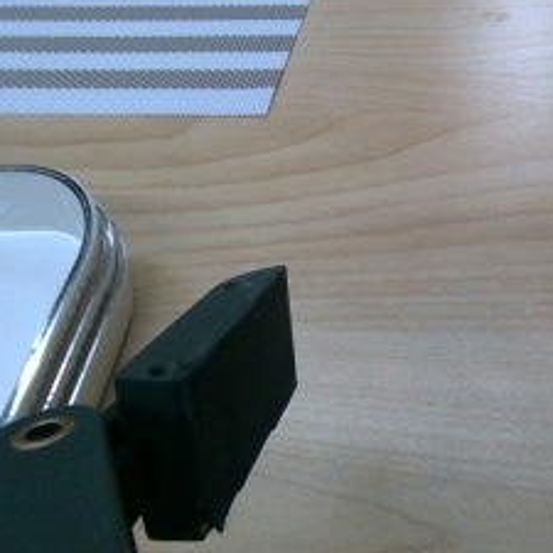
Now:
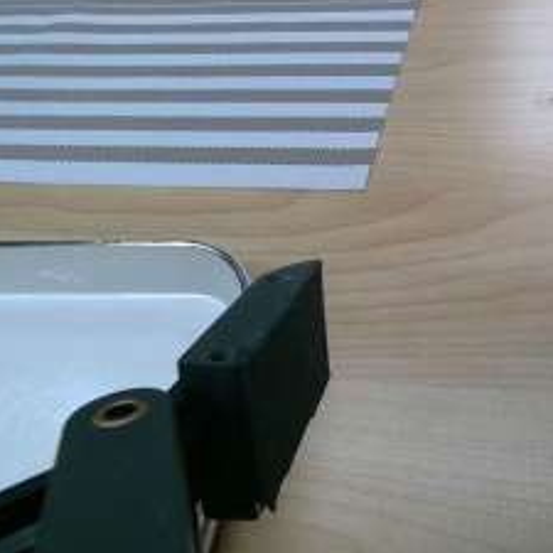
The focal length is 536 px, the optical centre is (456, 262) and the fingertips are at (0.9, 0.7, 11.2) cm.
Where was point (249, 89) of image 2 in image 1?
[142, 6]
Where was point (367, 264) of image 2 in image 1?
[262, 196]
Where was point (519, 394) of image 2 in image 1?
[423, 337]
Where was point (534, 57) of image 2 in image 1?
out of view
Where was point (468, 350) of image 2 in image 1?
[368, 289]
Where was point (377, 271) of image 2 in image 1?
[273, 204]
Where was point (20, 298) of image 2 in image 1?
out of view
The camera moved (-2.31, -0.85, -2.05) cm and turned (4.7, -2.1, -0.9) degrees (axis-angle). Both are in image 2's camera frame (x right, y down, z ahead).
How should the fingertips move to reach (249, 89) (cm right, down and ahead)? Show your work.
Match in image 1: (142, 6)
Lens distortion: small
Without the rotation = (142, 6) rotated by (-4.7, 2.1, 0.9) degrees = (182, 58)
Shift in x = 182 - 249 = -67 px
Pixels from centre = 182 - 456 = -274 px
Depth = (focal length * move right - pixels from centre * move ahead) / shift = (536 * (-2.31) - (-274) * (-2.05)) / (-67) = (-1238.16 - 561.7) / (-67) = -1799.86 / (-67) = 26.9 cm
Right of the camera = (x - centre x) * depth / focal length = (249 - 456) * 26.9 / 536 = -10.4 cm
Down from the camera = (y - centre y) * depth / focal length = (89 - 262) * 26.9 / 536 = -8.7 cm
From the fingertips = (right, down, depth) - fingertips = (-10.4, -8.7, 26.9) - (0.9, 0.7, 11.2) = (-11.3, -9.4, 15.7) cm
Would the fingertips close on that exact spot? no
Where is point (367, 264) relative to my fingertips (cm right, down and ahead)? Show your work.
Match in image 1: (262, 196)
Lens distortion: small
Without the rotation = (262, 196) rotated by (-4.7, 2.1, 0.9) degrees = (286, 238)
Shift in x = 286 - 367 = -81 px
Pixels from centre = 286 - 456 = -170 px
Depth = (focal length * move right - pixels from centre * move ahead) / shift = (536 * (-2.31) - (-170) * (-2.05)) / (-81) = (-1238.16 - 348.5) / (-81) = -1586.66 / (-81) = 19.6 cm
Right of the camera = (x - centre x) * depth / focal length = (367 - 456) * 19.6 / 536 = -3.3 cm
Down from the camera = (y - centre y) * depth / focal length = (264 - 262) * 19.6 / 536 = 0.1 cm
From the fingertips = (right, down, depth) - fingertips = (-3.3, 0.1, 19.6) - (0.9, 0.7, 11.2) = (-4.2, -0.6, 8.4) cm
Would the fingertips close on that exact spot? no
